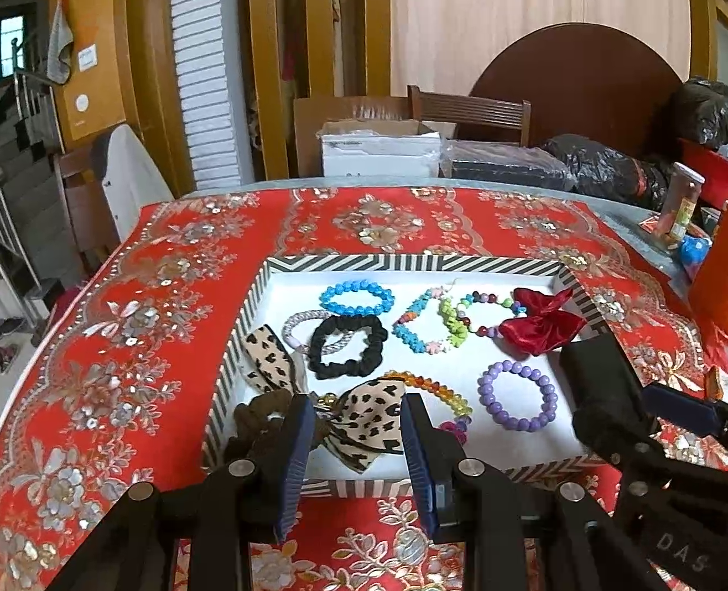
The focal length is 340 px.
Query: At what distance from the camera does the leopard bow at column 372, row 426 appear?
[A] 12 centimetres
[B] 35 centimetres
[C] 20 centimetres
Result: C
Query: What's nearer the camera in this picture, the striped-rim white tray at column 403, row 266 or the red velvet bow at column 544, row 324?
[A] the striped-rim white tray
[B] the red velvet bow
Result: B
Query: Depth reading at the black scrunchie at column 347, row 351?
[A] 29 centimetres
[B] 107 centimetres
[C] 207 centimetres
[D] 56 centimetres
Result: A
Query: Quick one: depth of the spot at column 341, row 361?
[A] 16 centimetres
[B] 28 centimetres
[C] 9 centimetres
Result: B
